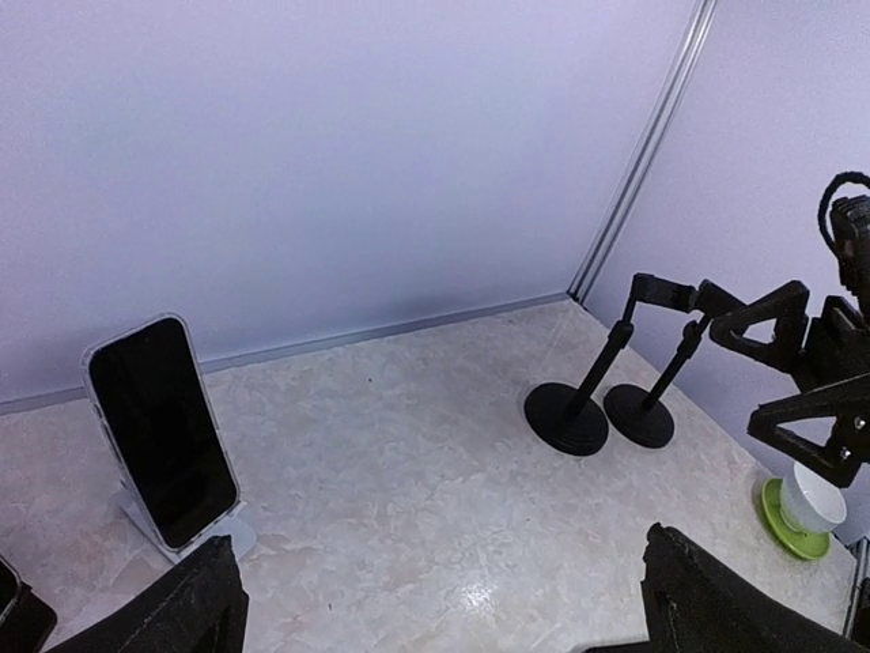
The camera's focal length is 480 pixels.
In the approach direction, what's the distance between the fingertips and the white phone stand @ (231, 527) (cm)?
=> 16.6
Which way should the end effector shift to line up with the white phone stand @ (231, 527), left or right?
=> left
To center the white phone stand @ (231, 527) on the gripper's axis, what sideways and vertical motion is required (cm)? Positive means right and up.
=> [-16.0, -19.7]
